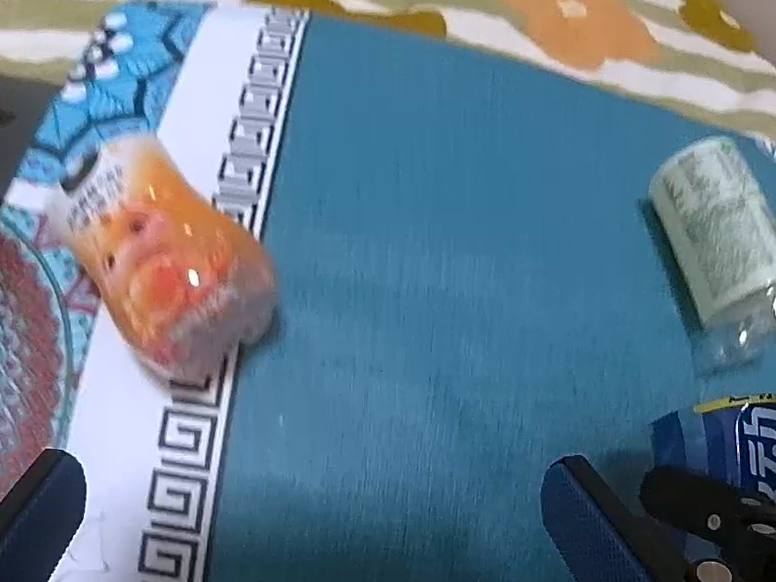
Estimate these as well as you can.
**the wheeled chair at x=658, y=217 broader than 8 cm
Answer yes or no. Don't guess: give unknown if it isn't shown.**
unknown

**Give the pixel coordinates of an orange-labelled cup. Don't guess: give unknown if it isn't shown.**
x=167, y=273

